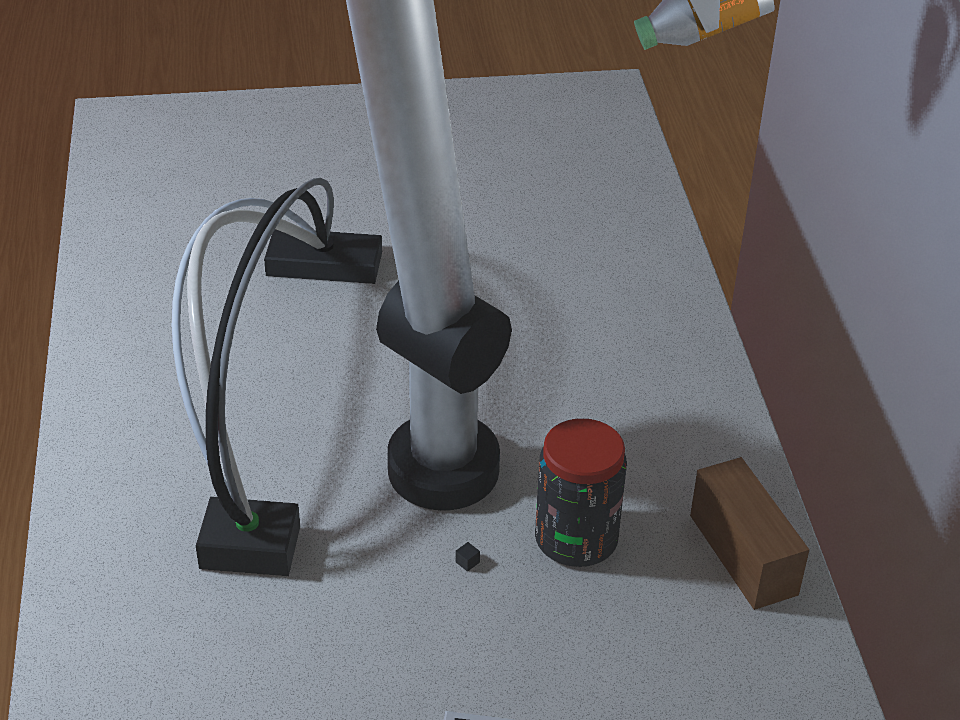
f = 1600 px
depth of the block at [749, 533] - 5 feet
